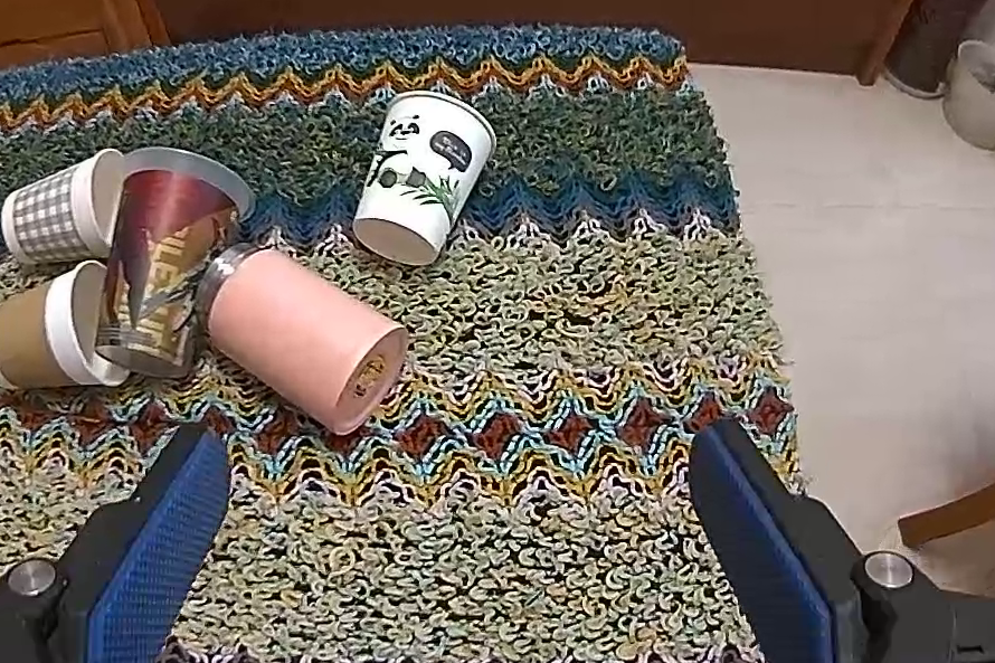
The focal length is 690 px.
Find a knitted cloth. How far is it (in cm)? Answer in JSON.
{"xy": [461, 659], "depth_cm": 29.1}
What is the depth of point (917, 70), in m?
1.44
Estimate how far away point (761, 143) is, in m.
1.38
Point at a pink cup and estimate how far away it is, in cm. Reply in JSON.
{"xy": [274, 315], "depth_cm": 33.2}
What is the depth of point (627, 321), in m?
0.39
